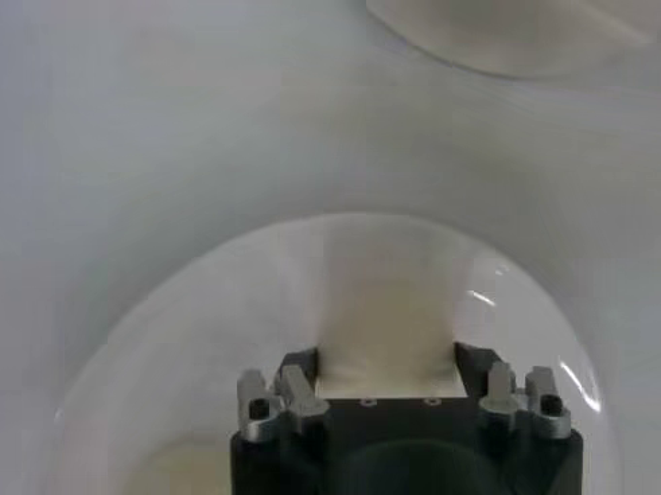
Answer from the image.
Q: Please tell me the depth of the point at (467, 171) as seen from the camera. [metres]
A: approx. 0.260 m
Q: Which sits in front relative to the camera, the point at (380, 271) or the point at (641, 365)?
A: the point at (380, 271)
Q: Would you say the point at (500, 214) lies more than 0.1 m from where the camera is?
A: yes
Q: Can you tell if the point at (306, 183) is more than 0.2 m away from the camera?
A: yes
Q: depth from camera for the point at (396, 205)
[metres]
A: approx. 0.252 m
